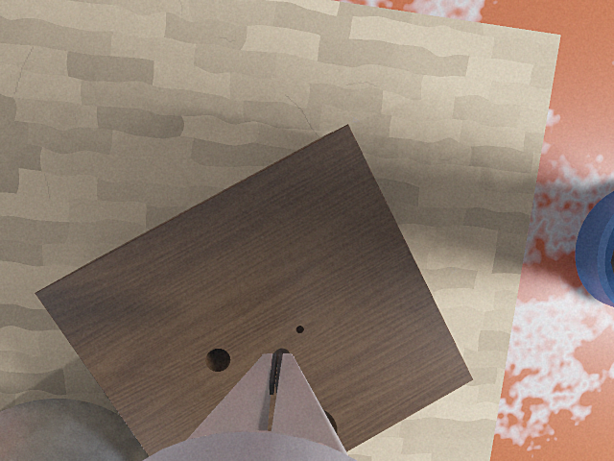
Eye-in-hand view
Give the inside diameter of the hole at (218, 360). 0.012 metres
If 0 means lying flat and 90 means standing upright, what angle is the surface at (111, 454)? 76 deg
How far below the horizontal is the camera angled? 79 deg
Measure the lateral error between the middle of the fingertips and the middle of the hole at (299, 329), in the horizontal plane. 0.013 metres
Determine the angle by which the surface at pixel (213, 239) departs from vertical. 90 deg
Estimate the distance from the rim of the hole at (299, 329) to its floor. 0.005 metres
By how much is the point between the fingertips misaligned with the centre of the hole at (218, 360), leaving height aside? 0.032 metres
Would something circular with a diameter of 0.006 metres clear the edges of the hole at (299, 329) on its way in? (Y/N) N
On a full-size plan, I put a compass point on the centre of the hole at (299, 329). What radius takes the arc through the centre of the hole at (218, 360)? 0.043 metres
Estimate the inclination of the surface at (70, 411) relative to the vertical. 16 deg
